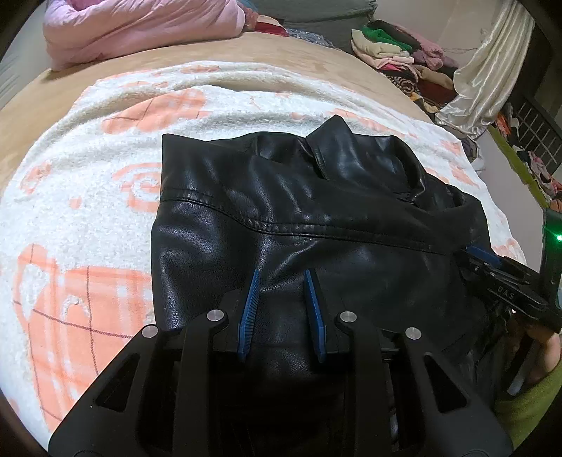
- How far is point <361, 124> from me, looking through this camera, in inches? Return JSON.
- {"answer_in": 12.6}
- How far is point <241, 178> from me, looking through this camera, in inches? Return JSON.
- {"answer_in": 5.7}
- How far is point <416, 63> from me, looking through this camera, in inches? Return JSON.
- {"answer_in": 40.6}
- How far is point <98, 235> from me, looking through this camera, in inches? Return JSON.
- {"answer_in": 4.8}
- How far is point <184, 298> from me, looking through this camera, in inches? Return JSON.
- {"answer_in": 3.9}
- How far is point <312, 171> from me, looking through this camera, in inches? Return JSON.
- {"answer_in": 7.8}
